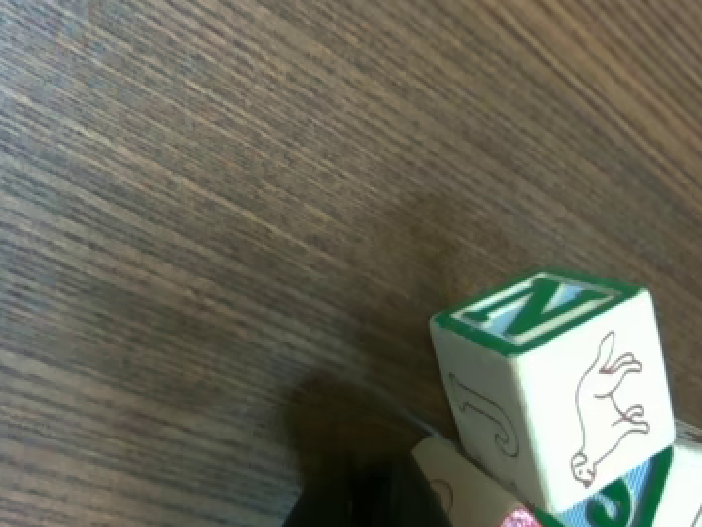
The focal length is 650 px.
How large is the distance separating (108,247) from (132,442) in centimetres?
3.3

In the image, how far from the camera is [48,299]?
3.97 inches

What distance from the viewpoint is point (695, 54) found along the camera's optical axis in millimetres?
141

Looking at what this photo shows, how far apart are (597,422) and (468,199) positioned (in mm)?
47

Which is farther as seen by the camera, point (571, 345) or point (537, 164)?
point (537, 164)

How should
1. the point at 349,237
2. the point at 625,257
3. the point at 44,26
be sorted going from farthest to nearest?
the point at 625,257 → the point at 349,237 → the point at 44,26

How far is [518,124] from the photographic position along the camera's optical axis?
0.127 meters

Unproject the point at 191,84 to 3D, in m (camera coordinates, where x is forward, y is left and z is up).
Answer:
(0.104, 0.025, 0.029)

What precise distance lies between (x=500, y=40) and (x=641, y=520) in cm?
9.4

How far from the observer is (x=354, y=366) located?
121mm

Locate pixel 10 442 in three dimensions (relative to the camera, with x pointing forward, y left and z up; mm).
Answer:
(102, 53, -28)

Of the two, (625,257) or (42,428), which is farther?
(625,257)

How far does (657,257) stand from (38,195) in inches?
4.98

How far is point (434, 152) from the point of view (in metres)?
0.121

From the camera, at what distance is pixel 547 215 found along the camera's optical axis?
133 mm

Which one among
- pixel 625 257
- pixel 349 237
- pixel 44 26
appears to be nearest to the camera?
pixel 44 26

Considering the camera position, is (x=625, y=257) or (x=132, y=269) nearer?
(x=132, y=269)

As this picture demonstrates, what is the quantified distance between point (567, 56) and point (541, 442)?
0.252ft

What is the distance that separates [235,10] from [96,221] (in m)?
0.041

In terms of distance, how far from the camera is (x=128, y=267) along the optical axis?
10.4cm

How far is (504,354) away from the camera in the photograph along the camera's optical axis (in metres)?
0.100

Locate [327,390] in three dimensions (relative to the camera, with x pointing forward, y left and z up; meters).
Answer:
(0.120, 0.004, -0.023)

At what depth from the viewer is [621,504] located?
0.121 metres
